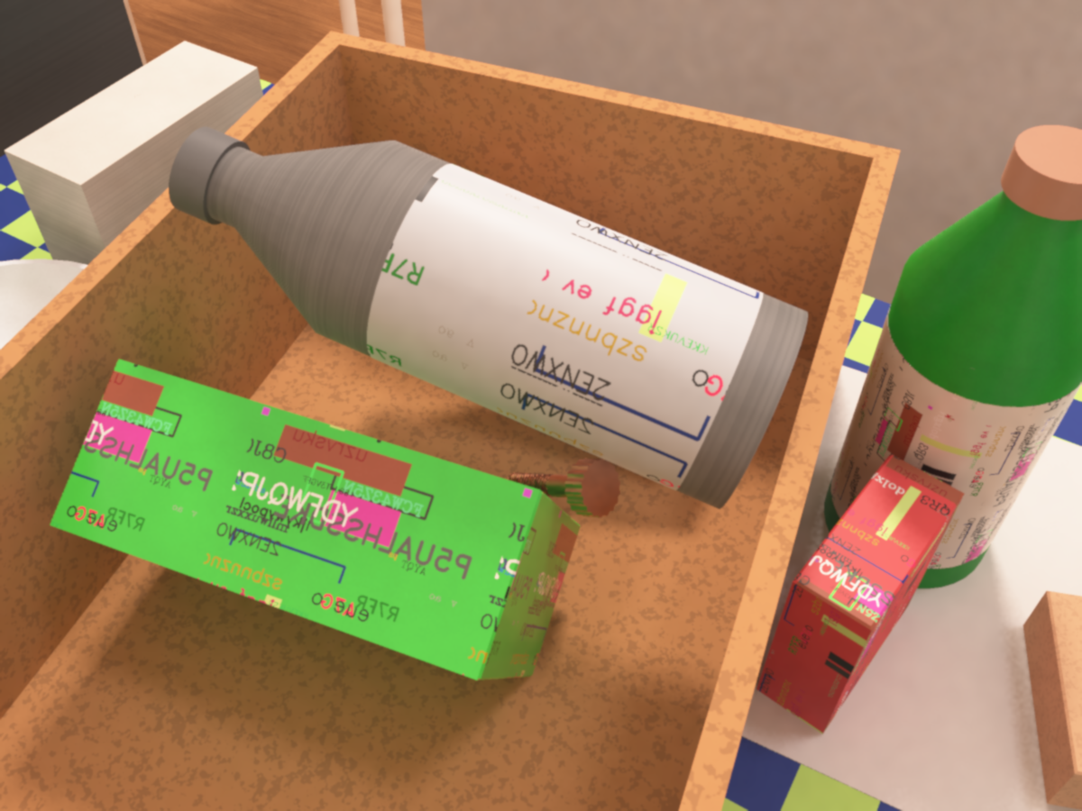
Between the bottle at <979, 351> and the box at <322, 523>, what's the distance?
Answer:
Roughly 21.5 centimetres
How far apart, point to point, are the bolt at <579, 486> and the point at <923, 118>?
Answer:
Roughly 56.9 centimetres
camera to the bolt at <579, 486> distance pls
Answer:
Roughly 33.7 centimetres
what depth is the box at <322, 523> at
Answer:
Roughly 33.4 centimetres
What distance is the bottle at <979, 351> from the camera at?
Answer:
Roughly 33.1 centimetres
depth from camera for the point at <222, 166>
Answer:
Roughly 34.3 centimetres
Camera-to-point at <613, 599> range?
Answer:
Roughly 41.7 centimetres
Is the point at <561, 465> less than 20 centimetres away from where the picture was taken?
Answer:
No
